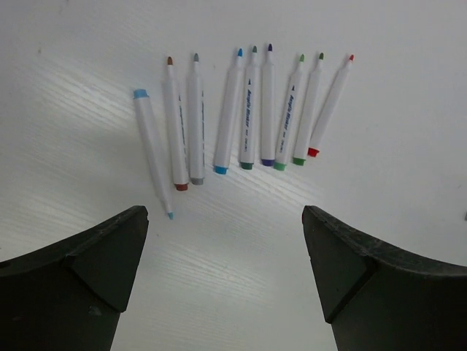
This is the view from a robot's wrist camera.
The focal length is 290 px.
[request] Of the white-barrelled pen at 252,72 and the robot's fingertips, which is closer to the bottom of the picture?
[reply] The robot's fingertips.
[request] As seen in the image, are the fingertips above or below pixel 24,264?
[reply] Above.
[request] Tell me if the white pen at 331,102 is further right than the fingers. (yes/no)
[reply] Yes.
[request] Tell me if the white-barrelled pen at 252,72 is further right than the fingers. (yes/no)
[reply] Yes.
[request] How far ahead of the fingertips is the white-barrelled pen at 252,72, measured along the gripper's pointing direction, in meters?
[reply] 0.15 meters.
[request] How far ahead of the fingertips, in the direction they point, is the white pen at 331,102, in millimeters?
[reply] 162 millimeters.
